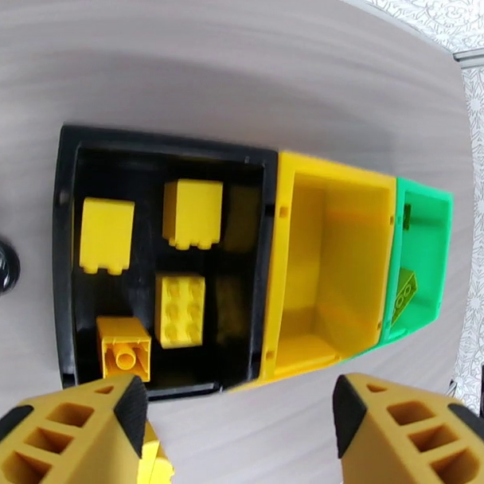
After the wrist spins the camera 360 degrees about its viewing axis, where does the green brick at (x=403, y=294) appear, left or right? right
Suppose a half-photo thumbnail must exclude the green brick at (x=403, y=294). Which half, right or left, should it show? left
